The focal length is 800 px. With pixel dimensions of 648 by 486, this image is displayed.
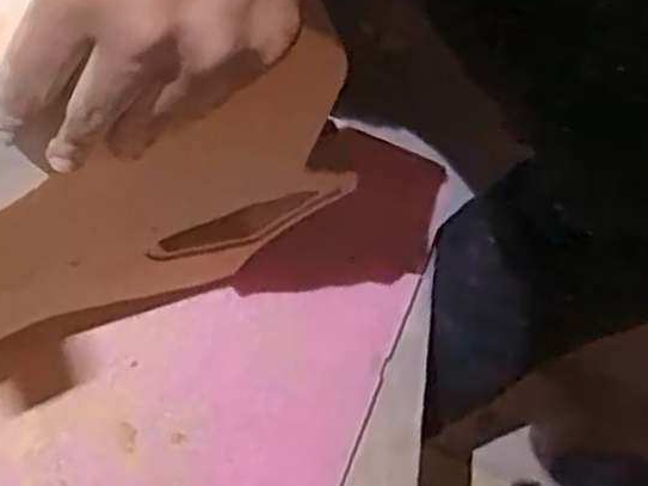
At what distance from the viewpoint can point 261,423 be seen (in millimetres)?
557

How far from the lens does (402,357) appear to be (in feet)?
1.89

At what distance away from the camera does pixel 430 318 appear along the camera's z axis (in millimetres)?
586

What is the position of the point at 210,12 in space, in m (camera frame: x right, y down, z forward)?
(-0.035, -0.071, 0.238)

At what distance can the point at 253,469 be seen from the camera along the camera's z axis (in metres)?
0.55

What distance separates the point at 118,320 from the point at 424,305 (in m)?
0.21

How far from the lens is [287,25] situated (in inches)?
10.09

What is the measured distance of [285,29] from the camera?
10.09 inches

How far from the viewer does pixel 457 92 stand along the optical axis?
0.51 meters

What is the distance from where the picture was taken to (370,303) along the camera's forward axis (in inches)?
22.32

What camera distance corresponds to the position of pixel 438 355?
0.61 m

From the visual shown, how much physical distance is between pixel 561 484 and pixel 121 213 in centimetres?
74.6

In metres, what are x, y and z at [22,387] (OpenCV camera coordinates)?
(-0.207, 0.098, 0.536)

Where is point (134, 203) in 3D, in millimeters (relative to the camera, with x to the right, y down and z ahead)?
(-99, -20, 404)

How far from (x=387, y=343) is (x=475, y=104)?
0.565ft

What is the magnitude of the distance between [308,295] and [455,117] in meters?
0.15

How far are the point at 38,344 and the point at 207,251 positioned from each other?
5.86 inches
